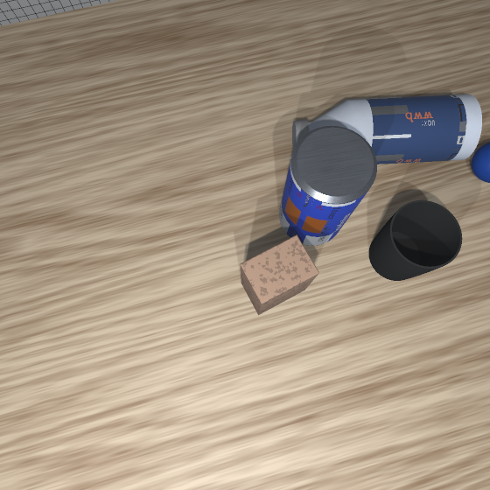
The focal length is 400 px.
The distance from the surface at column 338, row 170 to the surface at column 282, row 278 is 9.3 centimeters.
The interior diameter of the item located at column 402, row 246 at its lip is 5.7 centimeters.
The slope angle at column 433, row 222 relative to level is 88°.
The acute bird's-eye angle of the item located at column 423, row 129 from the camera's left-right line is 3°.
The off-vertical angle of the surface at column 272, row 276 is 90°.
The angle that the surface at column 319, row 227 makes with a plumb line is 0°.
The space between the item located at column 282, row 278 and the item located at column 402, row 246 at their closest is 7.0 centimeters.
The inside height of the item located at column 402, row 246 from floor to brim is 7.2 centimeters.
